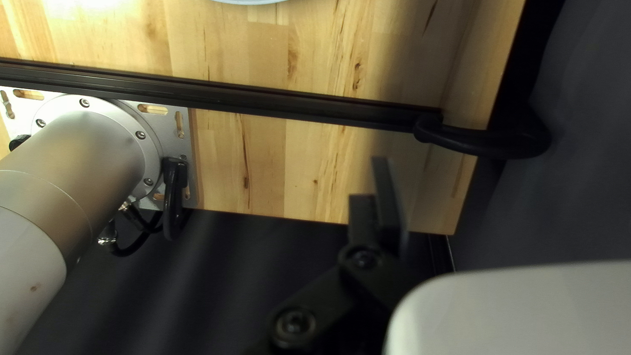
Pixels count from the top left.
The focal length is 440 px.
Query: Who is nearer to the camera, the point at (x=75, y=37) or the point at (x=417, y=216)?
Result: The point at (x=75, y=37).
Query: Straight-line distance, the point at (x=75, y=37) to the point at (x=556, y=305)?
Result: 44.3cm.
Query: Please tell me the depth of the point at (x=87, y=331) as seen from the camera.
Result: 56.9cm.
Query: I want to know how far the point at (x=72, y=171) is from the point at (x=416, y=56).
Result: 29.9cm.
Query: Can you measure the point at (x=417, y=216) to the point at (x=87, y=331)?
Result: 43.6cm.
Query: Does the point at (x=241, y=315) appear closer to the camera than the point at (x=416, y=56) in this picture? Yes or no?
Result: No.
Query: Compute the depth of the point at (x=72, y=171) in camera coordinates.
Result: 36.0cm.
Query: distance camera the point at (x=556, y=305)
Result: 6.9cm.
